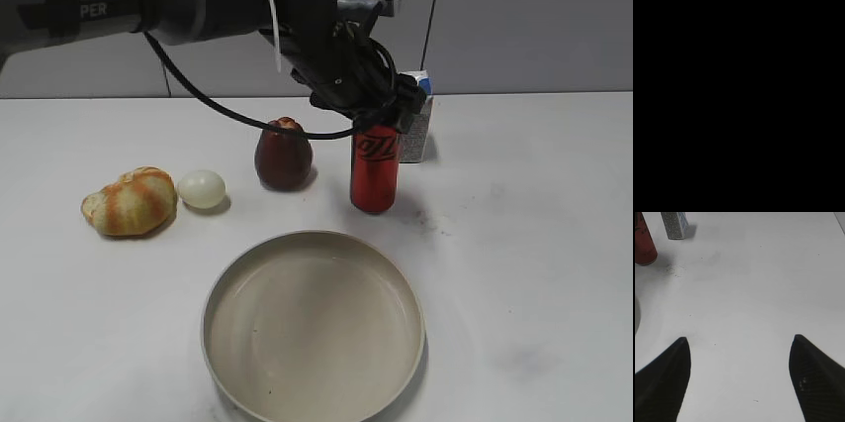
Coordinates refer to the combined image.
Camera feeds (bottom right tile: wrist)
Along the gripper's pointing direction, how far is the fingertip plane from the cola @ (635, 238)? Measure in cm. Format: JSON
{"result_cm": 36.8}
Is the cola @ (635, 238) right of the gripper or left of it? Format: JSON
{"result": "left"}
Homework: given the wrist camera view, must the robot's hand move up or down to point directly at the cola @ (635, 238)? Format: JSON
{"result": "up"}
